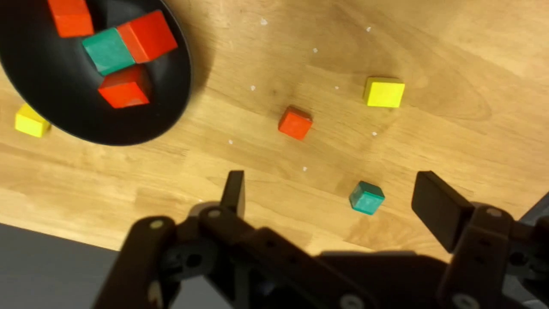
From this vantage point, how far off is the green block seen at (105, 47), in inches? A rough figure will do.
It's roughly 12 inches from the lens.
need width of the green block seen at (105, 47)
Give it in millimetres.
Around 38 millimetres across.
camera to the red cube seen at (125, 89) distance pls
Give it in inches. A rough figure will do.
Somewhere near 13 inches.
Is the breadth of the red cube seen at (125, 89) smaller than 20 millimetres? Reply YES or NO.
NO.
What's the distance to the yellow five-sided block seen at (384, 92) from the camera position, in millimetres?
Looks like 347 millimetres.
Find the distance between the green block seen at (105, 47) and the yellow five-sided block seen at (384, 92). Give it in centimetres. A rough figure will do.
It comes to 29 centimetres.
